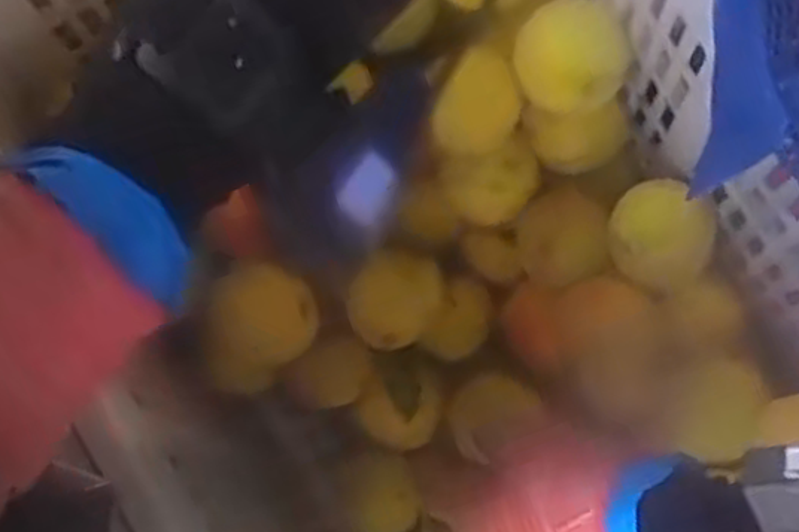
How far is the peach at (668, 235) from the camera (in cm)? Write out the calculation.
Edges: (661, 178), (661, 291)
Physical span ≈ 6.4 cm
Apparent span = 291 − 178 = 113 px
Focal length ≈ 970 px
Distance from the camera = focal length × physical span ÷ apparent span = 970 × 6.4 ÷ 113 = 54.9 cm
